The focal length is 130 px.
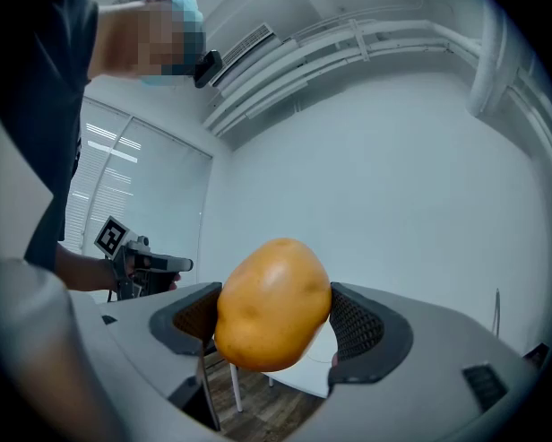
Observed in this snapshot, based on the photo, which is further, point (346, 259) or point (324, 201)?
point (324, 201)

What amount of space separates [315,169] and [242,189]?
911 mm

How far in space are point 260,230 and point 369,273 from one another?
0.951 m

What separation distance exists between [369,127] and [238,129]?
6.796ft

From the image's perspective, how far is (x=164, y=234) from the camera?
44.97 inches

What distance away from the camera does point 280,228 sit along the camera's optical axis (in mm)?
1157

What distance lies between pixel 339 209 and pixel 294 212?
36.1cm

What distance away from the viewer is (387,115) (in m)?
0.743

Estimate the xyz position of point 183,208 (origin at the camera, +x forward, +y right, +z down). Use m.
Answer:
(1.333, -1.030, -0.134)

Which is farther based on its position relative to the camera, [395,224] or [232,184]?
[232,184]

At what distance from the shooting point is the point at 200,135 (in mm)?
1538

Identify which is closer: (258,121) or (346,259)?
(346,259)

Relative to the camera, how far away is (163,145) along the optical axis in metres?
1.160

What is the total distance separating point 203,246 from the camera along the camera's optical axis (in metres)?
1.449

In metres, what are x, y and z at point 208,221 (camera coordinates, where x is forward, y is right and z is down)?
(1.539, -0.817, 0.003)

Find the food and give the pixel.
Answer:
(272, 299)

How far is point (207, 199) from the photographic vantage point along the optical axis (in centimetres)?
156.9

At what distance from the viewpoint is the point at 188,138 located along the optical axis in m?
1.400
